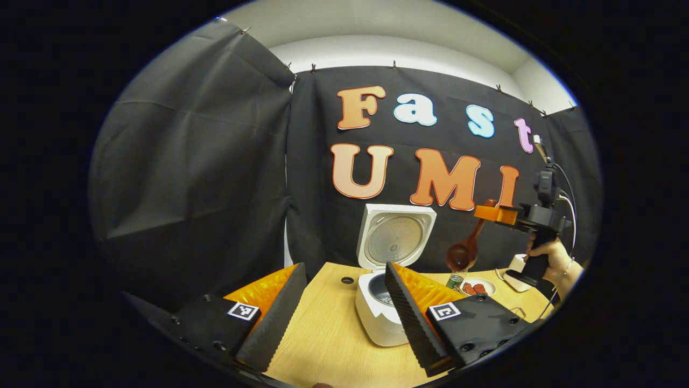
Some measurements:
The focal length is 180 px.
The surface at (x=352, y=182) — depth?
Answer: That's 0.873 metres.
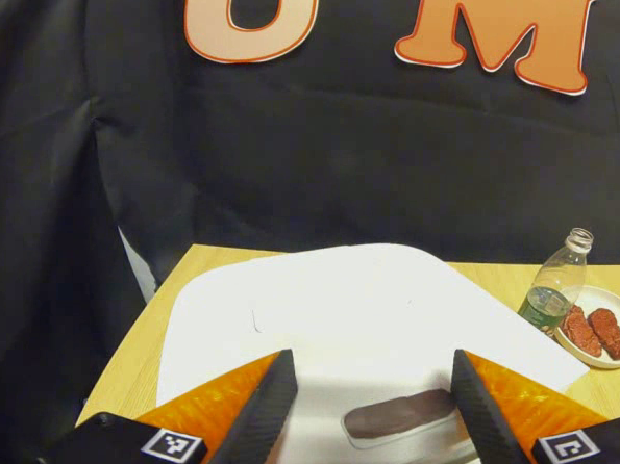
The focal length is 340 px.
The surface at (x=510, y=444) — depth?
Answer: That's 0.064 metres.
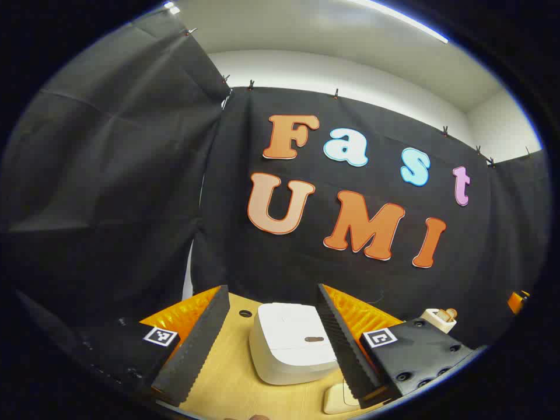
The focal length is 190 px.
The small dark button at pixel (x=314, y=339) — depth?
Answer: That's 0.323 metres.
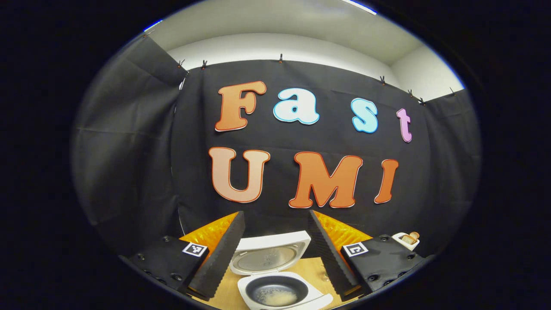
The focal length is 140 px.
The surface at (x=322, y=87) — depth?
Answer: That's 0.650 metres.
